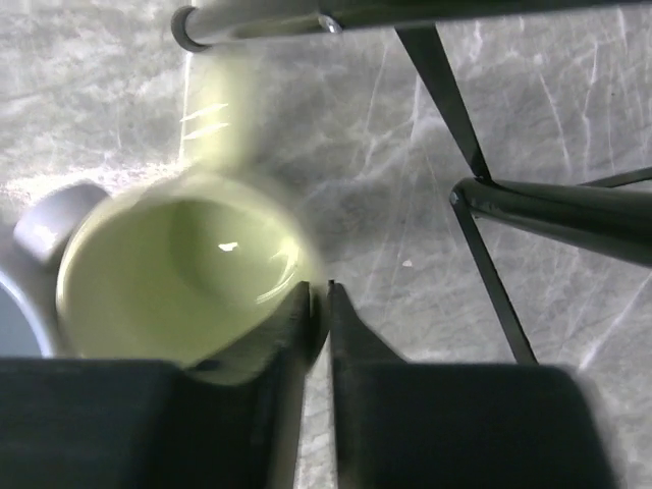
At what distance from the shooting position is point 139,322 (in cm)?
15.8

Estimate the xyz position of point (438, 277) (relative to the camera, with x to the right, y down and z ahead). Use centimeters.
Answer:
(6.0, 2.0, 22.8)

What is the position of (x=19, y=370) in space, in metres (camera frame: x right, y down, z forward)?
(-0.027, 0.011, 0.034)

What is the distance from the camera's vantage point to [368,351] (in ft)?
0.275

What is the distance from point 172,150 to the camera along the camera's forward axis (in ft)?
0.675

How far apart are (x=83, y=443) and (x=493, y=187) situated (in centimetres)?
17.0

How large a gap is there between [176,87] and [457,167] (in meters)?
0.152

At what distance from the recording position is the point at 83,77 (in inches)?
7.72

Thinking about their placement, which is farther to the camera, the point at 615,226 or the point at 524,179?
the point at 524,179

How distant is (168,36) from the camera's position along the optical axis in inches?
7.67

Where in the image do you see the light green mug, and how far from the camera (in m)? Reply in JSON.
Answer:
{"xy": [173, 275], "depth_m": 0.181}

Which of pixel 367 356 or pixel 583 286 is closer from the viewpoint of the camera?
pixel 367 356

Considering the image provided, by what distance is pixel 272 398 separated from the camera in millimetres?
62

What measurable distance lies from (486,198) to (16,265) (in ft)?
0.576

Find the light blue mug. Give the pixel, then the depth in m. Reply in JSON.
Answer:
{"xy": [41, 229], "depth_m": 0.128}

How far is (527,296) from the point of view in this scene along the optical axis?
23.4cm

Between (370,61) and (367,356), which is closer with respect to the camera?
(367,356)

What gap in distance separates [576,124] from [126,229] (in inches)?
8.93

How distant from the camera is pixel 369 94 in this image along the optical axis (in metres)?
0.206
